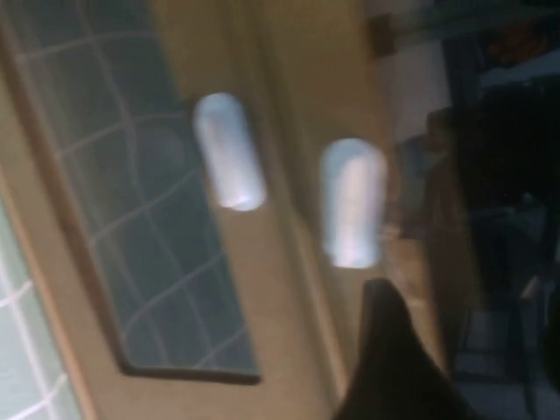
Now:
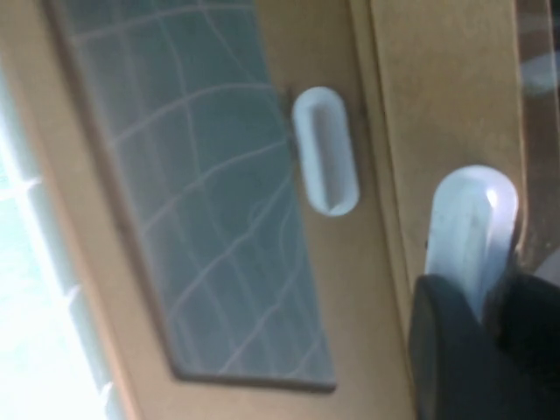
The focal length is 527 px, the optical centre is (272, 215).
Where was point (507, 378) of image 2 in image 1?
on the gripper
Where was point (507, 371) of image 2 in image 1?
on the gripper
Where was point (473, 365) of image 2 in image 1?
on the gripper
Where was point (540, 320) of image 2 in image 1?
on the gripper
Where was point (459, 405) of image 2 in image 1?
on the gripper
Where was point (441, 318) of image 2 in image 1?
on the gripper
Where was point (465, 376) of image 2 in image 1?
on the gripper
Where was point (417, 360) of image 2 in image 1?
on the gripper
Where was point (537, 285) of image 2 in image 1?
on the gripper
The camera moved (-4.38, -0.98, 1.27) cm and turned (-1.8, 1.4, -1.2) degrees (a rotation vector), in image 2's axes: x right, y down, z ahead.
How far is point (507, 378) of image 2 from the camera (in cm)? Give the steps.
Match in image 1: it moves with the camera, so can't triangulate
Depth by eye ≈ 7.5 cm
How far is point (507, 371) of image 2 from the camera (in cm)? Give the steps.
Match in image 1: it moves with the camera, so can't triangulate
Depth by eye ≈ 7.7 cm
